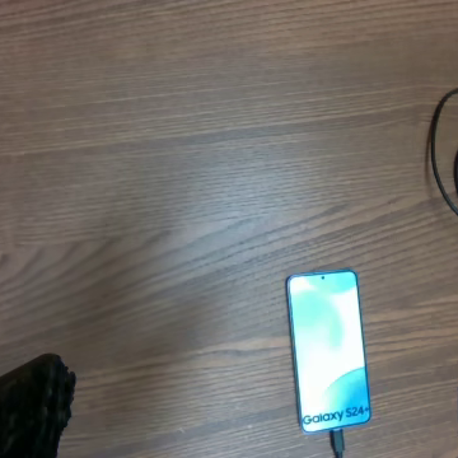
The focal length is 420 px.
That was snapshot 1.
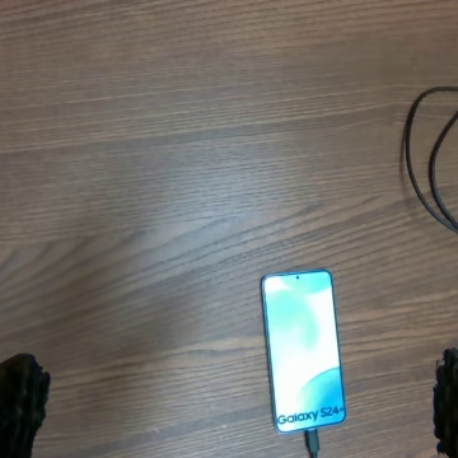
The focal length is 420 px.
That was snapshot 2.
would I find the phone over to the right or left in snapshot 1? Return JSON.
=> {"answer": "right"}
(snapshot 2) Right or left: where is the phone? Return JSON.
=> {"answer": "right"}
